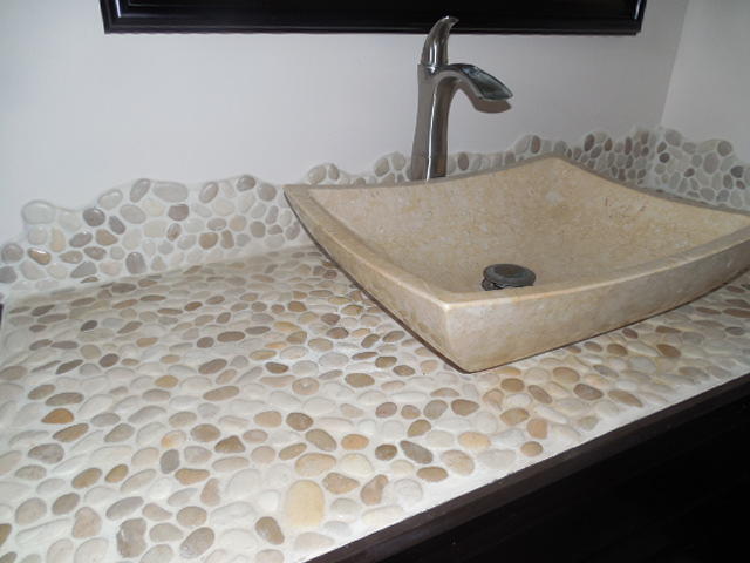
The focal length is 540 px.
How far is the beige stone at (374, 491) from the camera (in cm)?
42.9
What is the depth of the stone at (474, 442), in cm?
47.9
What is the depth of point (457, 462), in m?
0.451
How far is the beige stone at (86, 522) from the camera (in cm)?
40.1
